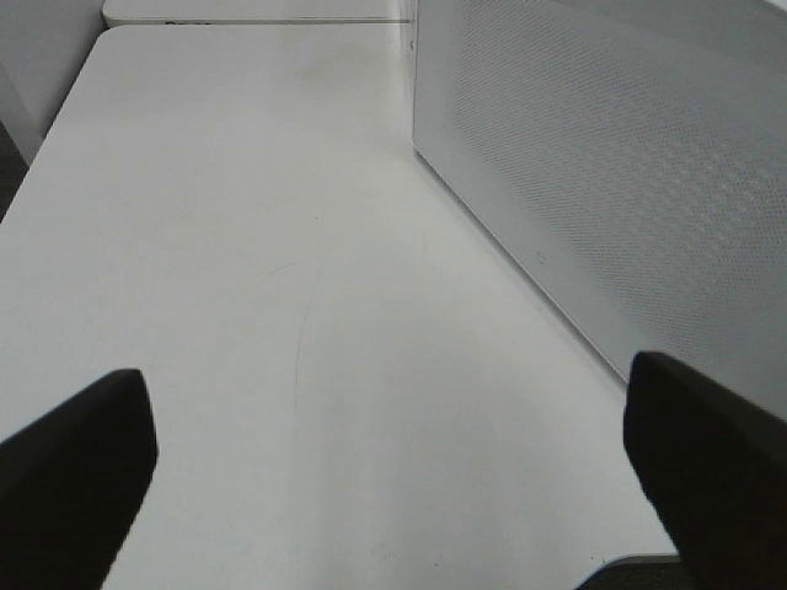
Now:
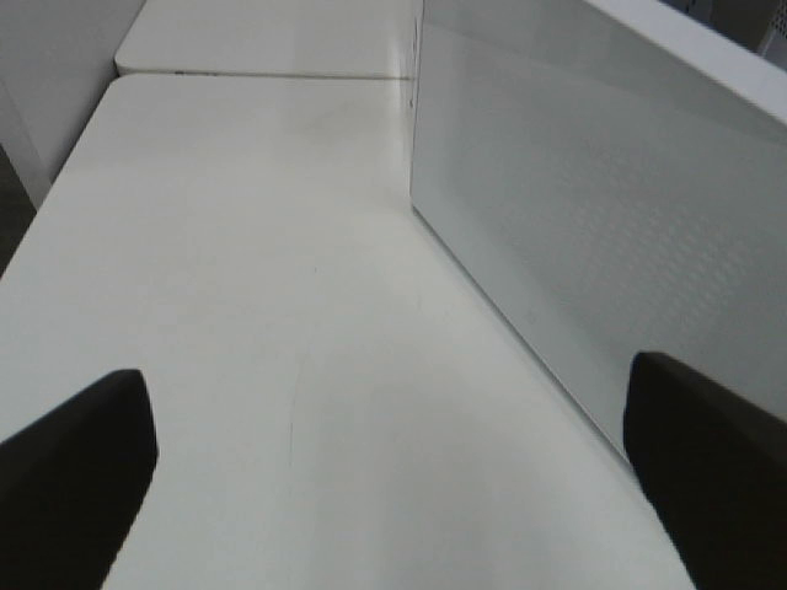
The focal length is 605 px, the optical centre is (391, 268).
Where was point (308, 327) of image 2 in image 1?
[312, 278]
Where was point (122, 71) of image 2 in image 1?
[111, 23]
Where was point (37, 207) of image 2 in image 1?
[28, 162]
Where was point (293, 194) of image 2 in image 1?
[292, 144]
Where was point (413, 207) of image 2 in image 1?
[416, 151]
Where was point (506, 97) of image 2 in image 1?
[511, 28]
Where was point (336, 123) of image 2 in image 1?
[334, 69]
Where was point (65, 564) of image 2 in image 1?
on the gripper
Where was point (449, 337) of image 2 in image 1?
[456, 284]
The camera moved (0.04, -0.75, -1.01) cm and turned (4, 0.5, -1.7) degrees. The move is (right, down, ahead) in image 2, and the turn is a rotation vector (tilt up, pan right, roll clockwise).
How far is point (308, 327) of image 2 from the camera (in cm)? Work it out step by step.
Same point in image 1: (312, 278)
Lens distortion: small
Without the rotation = (312, 278) rotated by (-4, -0.5, 1.7) degrees = (305, 318)
Parallax in y = 318 - 327 = -9 px, too small to triangulate
Depth by eye: about 47.6 cm
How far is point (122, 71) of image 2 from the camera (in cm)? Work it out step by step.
Same point in image 1: (111, 23)
Lens distortion: small
Without the rotation = (111, 23) rotated by (-4, -0.5, 1.7) degrees = (118, 62)
Parallax in y = 62 - 71 = -9 px, too small to triangulate
Depth by eye: about 74.3 cm
